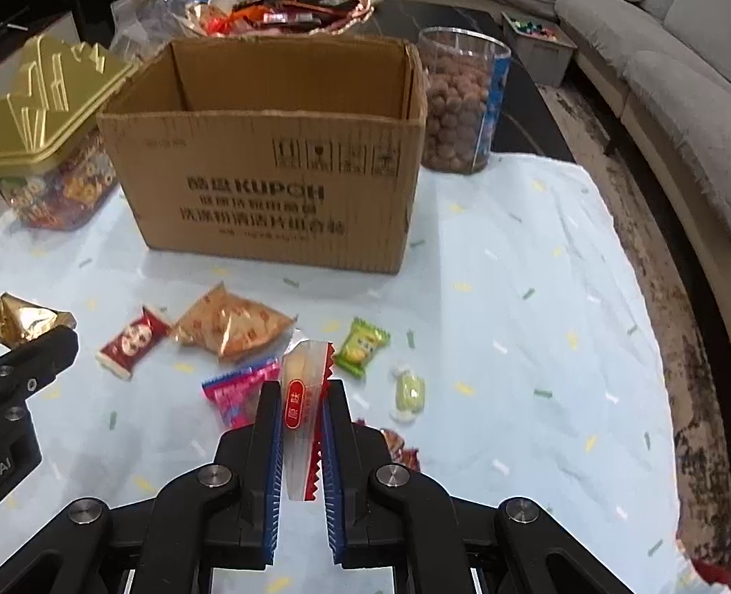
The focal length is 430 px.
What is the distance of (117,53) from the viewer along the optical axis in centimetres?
45.7

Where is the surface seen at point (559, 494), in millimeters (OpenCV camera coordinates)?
(140, 137, 255)

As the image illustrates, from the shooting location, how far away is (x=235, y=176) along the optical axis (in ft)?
0.917

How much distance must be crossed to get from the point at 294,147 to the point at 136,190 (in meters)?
0.141

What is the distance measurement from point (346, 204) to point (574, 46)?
1611 mm

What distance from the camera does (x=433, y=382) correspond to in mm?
305

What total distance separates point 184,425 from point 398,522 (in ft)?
0.802

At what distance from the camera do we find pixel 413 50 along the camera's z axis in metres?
0.313

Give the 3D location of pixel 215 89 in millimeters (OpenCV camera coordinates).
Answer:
(-142, -205, 365)

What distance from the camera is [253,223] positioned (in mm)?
321

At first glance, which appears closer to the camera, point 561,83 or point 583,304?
point 583,304

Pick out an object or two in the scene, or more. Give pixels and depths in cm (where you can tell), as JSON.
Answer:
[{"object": "open cardboard box", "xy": [267, 189], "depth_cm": 28.8}, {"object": "white cake packet", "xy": [305, 409]}]

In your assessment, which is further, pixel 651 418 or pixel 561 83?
pixel 561 83

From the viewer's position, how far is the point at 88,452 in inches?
9.69

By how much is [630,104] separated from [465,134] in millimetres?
1034

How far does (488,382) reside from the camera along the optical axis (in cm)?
30.7

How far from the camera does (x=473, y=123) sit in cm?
40.0

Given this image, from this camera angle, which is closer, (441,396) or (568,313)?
(441,396)
